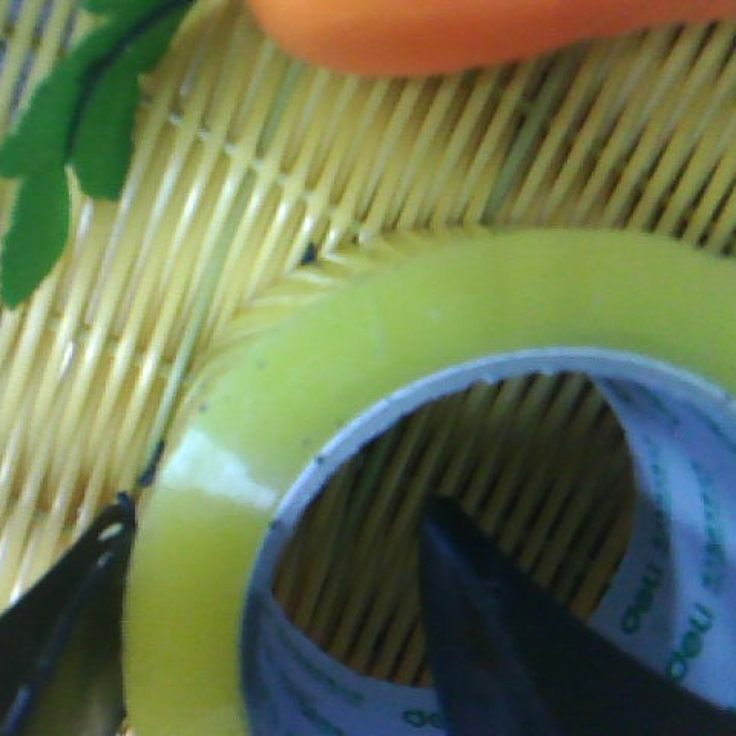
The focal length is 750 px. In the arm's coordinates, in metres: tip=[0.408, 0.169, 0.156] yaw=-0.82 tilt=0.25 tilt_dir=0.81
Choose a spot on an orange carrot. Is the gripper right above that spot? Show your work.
Orange carrot: at (362, 37)
Spot straight below the gripper: (278, 556)
Gap right in the picture ~ 0.014 m
Gap up in the picture ~ 0.076 m
Picture right, in the arm's axes = (cos(yaw), sin(yaw)) = (cos(-0.82), sin(-0.82)) = (0.682, -0.731)
Picture up, in the arm's axes = (-sin(yaw), cos(yaw)) = (0.731, 0.682)
Move = gap right * picture right + gap up * picture up = 0.014 * (0.682, -0.731) + 0.076 * (0.731, 0.682) = (0.065, 0.042) m
Target = tip + move = (0.408, 0.169) + (0.065, 0.042) = (0.473, 0.211) m
Length of the move = sqrt(0.065**2 + 0.042**2) = 0.077 m
Lined up (within 0.02 m)? 0.077 >= 0.02, so no
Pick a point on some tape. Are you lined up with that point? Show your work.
Tape: at (376, 336)
Spot straight below the gripper: (278, 556)
Gap right in the picture ~ 0.013 m
Gap up in the picture ~ 0.036 m
Picture right, in the arm's axes = (cos(yaw), sin(yaw)) = (cos(-0.82), sin(-0.82)) = (0.682, -0.731)
Picture up, in the arm's axes = (-sin(yaw), cos(yaw)) = (0.731, 0.682)
Move = gap right * picture right + gap up * picture up = 0.013 * (0.682, -0.731) + 0.036 * (0.731, 0.682) = (0.035, 0.015) m
Target = tip + move = (0.408, 0.169) + (0.035, 0.015) = (0.443, 0.184) m
Length of the move = sqrt(0.035**2 + 0.015**2) = 0.038 m
Lined up (within 0.02 m)? 0.038 >= 0.02, so no
